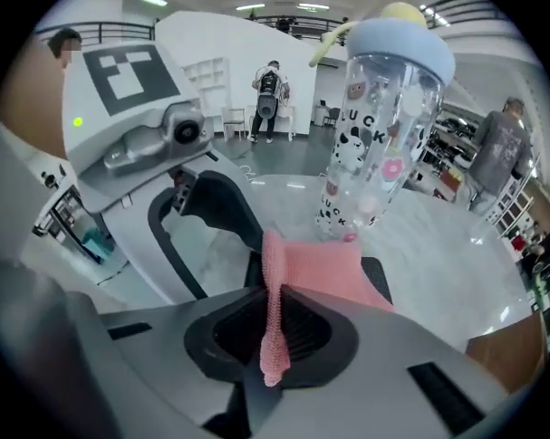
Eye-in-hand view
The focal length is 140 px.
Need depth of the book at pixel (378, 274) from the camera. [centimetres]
Approx. 12.2 centimetres.
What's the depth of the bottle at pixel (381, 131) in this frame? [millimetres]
Approx. 64 millimetres.
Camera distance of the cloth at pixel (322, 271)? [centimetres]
Approx. 12.1 centimetres.
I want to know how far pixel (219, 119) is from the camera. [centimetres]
Approx. 253.8 centimetres.
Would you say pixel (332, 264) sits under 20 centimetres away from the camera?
Yes.
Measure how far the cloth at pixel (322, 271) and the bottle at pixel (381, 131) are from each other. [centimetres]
Approx. 12.1 centimetres.
